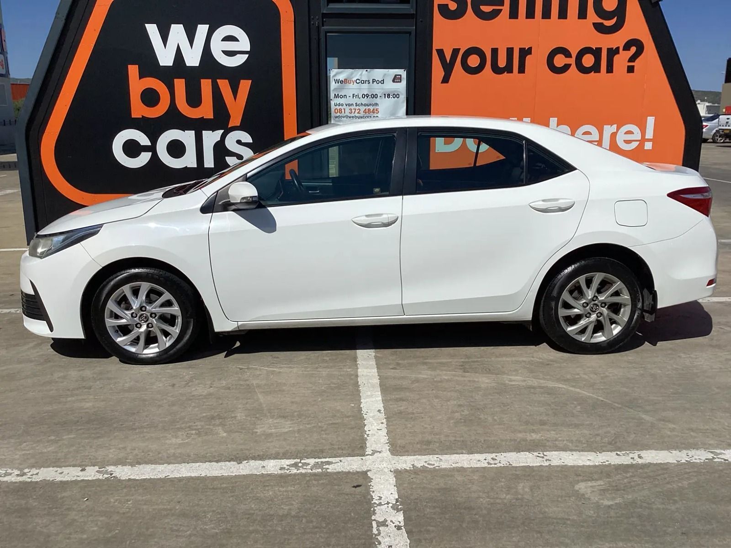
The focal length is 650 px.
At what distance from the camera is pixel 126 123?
6.79 meters

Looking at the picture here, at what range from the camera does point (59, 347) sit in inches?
199

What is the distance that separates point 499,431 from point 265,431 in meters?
1.31

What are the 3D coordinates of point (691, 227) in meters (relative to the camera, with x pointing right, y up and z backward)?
(2.30, 0.33, -4.61)

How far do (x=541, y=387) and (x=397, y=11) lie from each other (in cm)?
430

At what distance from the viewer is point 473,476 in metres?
3.20

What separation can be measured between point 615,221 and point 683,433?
156cm

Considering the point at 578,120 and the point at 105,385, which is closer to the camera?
the point at 105,385

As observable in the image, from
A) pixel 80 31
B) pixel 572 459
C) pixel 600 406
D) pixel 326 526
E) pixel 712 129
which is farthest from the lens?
pixel 712 129

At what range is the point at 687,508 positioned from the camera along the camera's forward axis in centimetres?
293

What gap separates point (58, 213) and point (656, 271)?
5.78 metres

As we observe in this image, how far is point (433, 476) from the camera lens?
10.5 ft

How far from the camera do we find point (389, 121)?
15.5 feet

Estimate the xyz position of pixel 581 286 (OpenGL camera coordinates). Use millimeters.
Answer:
(1529, -89, -4633)

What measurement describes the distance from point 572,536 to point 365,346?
2.49m

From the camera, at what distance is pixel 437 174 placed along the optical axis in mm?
4574

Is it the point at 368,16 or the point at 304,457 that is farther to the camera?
the point at 368,16

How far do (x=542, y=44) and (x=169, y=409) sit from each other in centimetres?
527

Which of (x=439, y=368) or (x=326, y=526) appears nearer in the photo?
(x=326, y=526)

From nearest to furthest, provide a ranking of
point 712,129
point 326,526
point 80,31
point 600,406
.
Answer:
point 326,526 < point 600,406 < point 80,31 < point 712,129

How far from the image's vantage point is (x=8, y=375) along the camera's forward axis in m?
4.51

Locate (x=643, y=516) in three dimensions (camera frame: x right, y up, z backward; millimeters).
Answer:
(1222, -1067, -2879)

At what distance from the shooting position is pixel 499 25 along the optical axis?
266 inches
